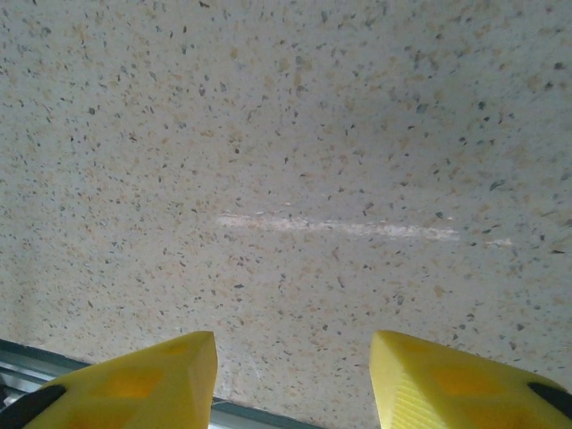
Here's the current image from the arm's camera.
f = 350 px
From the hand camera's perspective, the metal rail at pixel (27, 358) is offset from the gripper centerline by 182 mm down.
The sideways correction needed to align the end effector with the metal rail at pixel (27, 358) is 239 mm to the left.
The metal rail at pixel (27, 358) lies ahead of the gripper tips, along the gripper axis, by 157 mm.
